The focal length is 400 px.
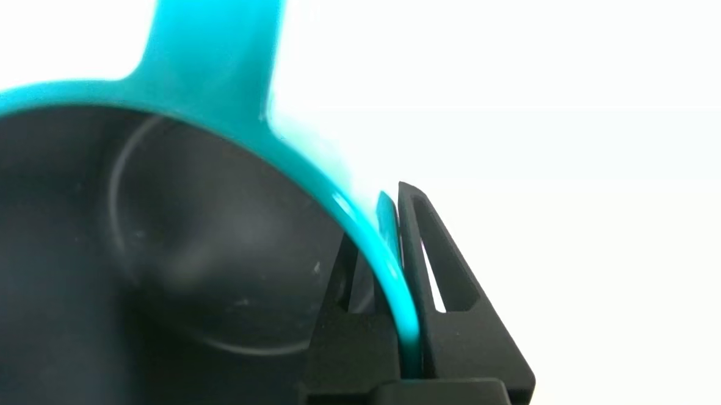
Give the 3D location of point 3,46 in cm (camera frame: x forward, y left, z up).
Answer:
(12.8, 11.9, 5.2)

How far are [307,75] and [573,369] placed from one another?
15.5 cm

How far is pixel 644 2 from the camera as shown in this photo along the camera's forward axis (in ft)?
0.384

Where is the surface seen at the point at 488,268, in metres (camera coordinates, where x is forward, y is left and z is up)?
(0.148, -0.048, -0.025)

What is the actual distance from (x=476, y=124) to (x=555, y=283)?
6.9 cm

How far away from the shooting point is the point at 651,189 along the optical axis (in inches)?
5.33

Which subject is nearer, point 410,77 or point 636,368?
point 410,77

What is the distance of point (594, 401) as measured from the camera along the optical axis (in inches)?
6.54

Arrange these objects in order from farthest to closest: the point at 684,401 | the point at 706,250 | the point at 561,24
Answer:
the point at 684,401
the point at 706,250
the point at 561,24

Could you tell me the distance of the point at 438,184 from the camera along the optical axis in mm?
138

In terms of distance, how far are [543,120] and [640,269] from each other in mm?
69

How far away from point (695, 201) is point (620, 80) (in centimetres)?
5.2

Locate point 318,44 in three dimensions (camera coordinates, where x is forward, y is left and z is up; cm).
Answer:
(12.4, 1.3, 5.0)

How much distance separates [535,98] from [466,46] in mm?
28

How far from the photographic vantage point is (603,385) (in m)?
0.163

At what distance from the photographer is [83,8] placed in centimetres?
12.3

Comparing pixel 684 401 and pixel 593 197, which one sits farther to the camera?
pixel 684 401

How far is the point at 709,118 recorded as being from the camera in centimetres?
12.7

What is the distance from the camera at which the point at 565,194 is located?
137 mm

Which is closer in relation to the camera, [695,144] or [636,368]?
[695,144]

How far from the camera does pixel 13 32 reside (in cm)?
12.6

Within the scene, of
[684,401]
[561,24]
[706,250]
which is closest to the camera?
[561,24]
